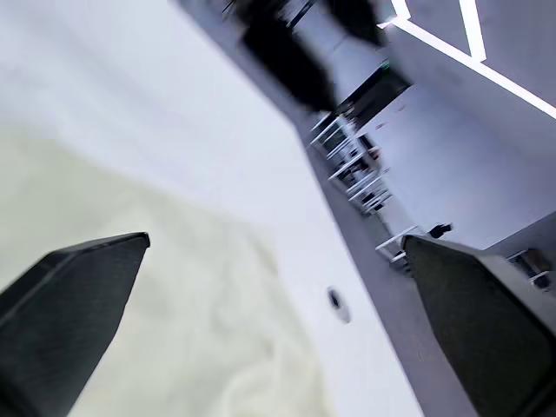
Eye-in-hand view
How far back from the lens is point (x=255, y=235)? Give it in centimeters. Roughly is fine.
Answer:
approx. 34cm
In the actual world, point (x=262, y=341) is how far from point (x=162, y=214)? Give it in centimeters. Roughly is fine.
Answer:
approx. 15cm
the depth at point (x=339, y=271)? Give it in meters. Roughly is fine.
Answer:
approx. 0.48m
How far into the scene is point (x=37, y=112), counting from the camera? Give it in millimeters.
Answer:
approx. 208mm
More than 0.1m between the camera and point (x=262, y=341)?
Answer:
yes
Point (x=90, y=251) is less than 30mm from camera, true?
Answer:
no
